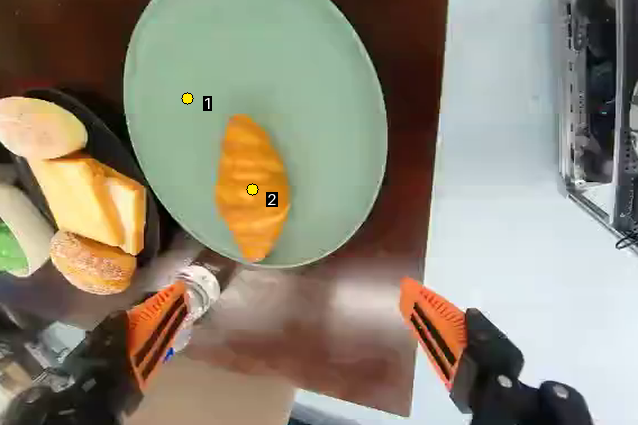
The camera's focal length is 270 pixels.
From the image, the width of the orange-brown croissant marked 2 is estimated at 7 centimetres.
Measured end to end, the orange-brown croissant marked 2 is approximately 14 centimetres.
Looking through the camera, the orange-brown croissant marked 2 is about 23 centimetres away.
